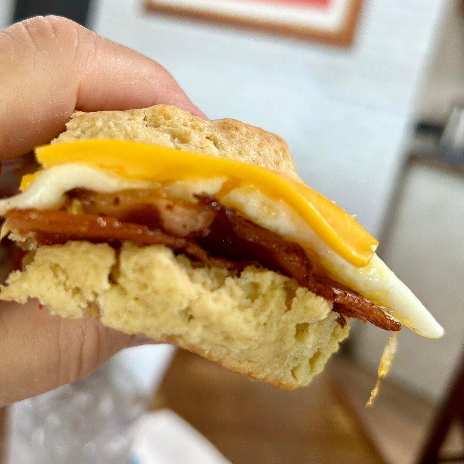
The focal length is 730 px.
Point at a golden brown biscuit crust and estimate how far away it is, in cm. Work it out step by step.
Location: (186, 134)
Opposite edges: (73, 118), (288, 149)
Span in the image = √((288 - 73)² + (149 - 118)²) = 217 px
Real span ≈ 5.4 cm
Depth = focal length · real span / span in the image = 730 · 5.4 / 217 = 18.2 cm
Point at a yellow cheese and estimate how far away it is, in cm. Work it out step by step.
Location: (217, 166)
Opposite edges: (39, 148), (377, 242)
Span in the image = √((377 - 39)² + (242 - 148)²) = 351 px
Real span ≈ 7.7 cm
Depth = focal length · real span / span in the image = 730 · 7.7 / 351 = 16.0 cm
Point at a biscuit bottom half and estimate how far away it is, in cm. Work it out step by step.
Location: (187, 304)
Opposite edges: (11, 274), (338, 344)
Span in the image = √((338 - 11)² + (344 - 274)²) = 334 px
Real span ≈ 7.6 cm
Depth = focal length · real span / span in the image = 730 · 7.6 / 334 = 16.6 cm
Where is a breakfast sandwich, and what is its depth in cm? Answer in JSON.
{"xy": [197, 242], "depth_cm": 17.5}
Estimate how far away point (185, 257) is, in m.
0.171
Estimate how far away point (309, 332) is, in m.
0.173
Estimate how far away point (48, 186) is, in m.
0.162
